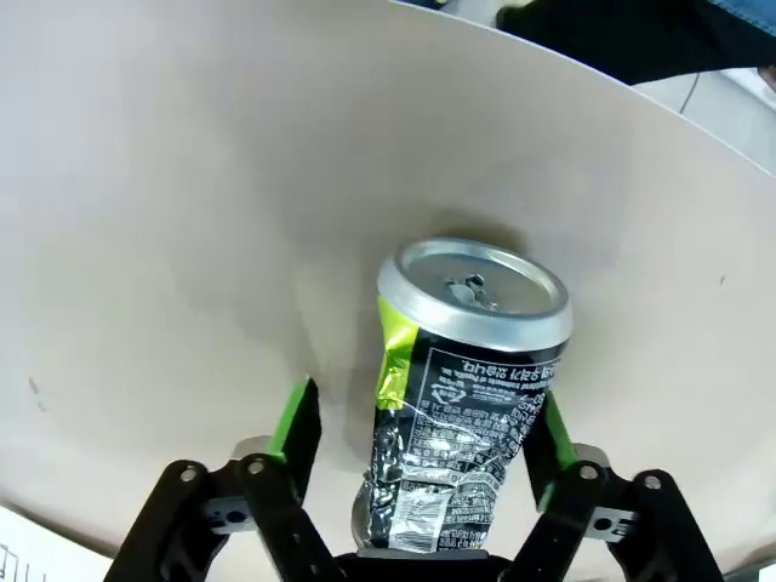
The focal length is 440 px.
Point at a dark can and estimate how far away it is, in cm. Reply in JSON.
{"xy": [475, 318], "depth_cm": 9.1}
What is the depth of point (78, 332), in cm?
14.4
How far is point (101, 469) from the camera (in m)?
0.185
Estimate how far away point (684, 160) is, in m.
0.114
